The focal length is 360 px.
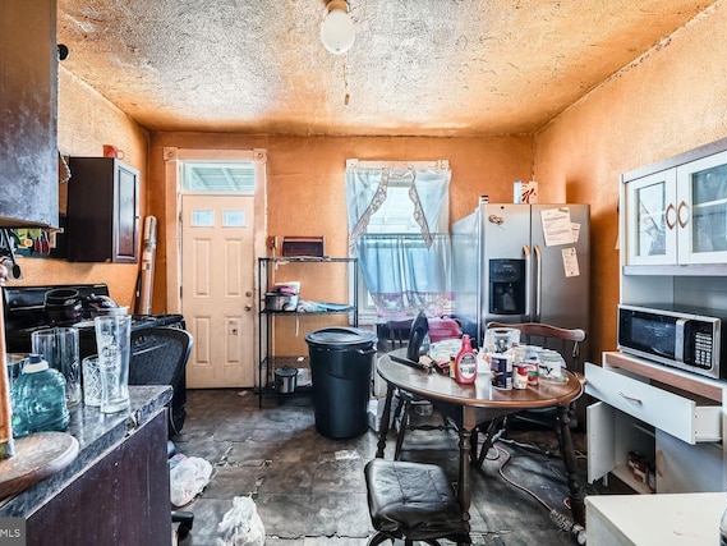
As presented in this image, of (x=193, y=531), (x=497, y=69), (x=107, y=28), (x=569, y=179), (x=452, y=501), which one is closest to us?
(x=452, y=501)

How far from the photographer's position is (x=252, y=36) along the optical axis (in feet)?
7.08

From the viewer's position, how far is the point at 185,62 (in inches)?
94.6

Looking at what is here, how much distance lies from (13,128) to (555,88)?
336 centimetres

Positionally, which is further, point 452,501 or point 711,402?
point 711,402

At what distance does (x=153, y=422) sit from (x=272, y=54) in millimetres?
2294

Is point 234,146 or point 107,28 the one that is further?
point 234,146

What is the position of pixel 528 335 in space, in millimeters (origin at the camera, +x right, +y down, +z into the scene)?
(1205, 461, 2713)

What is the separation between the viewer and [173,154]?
358 cm

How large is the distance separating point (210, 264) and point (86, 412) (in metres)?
2.93

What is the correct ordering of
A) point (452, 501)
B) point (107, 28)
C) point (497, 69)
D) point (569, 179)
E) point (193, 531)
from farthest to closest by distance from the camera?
1. point (569, 179)
2. point (497, 69)
3. point (107, 28)
4. point (193, 531)
5. point (452, 501)

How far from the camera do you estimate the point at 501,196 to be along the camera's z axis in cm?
390

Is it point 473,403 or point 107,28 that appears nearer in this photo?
point 473,403

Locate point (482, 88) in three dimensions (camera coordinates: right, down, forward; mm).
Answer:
(927, -1451, 2885)

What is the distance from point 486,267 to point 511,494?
1512mm

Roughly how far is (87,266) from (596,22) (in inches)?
150

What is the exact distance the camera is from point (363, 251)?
3.74 m

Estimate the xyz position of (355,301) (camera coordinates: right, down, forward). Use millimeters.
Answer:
(-87, 278, 3565)

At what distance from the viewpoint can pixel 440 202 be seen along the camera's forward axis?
12.5 feet

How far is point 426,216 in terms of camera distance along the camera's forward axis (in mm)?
3784

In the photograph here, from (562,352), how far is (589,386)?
790 mm

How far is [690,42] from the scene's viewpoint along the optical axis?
7.12ft

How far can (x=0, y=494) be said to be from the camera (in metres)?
0.55
